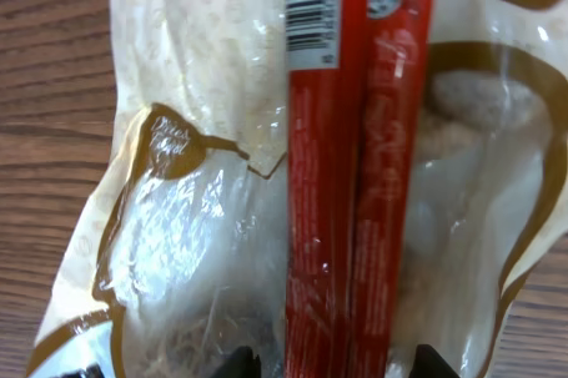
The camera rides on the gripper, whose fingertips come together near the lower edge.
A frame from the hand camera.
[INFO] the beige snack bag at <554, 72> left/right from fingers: right: 5.9 cm
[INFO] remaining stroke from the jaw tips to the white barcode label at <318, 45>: 1.9 cm
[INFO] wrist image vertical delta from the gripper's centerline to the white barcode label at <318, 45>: up: 6.9 cm
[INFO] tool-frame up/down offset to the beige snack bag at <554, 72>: up: 6.2 cm
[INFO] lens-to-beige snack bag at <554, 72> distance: 10.2 cm
